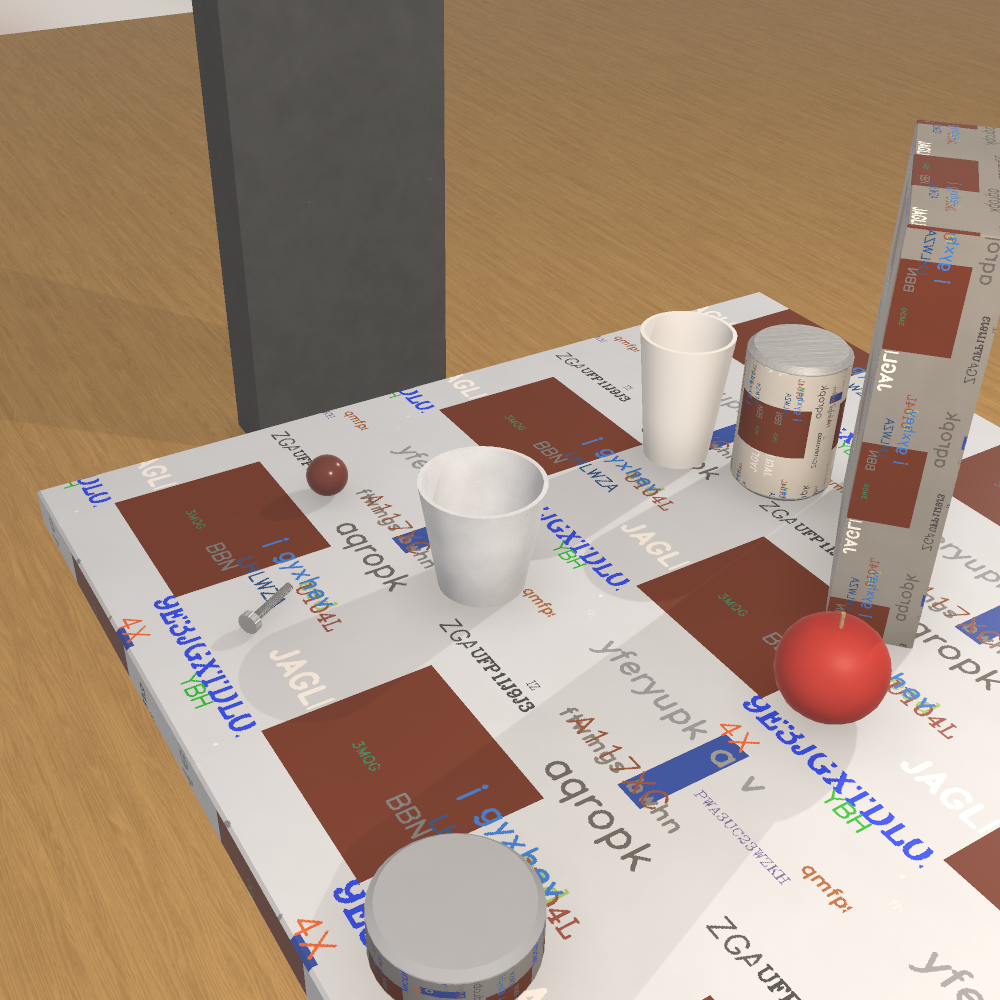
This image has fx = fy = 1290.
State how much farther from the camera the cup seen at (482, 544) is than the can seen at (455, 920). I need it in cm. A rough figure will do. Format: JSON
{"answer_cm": 20}
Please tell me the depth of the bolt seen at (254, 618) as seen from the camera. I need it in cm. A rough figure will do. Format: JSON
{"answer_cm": 80}
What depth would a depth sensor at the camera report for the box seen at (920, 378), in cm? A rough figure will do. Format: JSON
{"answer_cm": 71}
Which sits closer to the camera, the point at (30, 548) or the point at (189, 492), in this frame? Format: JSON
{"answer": "point at (189, 492)"}
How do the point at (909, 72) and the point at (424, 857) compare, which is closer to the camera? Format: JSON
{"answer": "point at (424, 857)"}
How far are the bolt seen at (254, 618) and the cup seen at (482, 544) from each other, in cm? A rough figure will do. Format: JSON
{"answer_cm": 15}
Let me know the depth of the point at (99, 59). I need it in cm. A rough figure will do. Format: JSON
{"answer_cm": 452}
